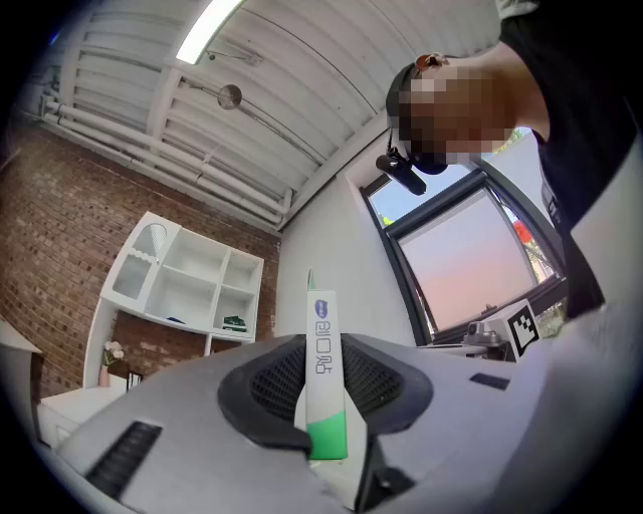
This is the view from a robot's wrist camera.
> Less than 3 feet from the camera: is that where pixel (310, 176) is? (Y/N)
N.
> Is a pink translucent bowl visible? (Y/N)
N.
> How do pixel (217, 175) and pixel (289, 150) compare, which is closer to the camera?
Pixel (217, 175).
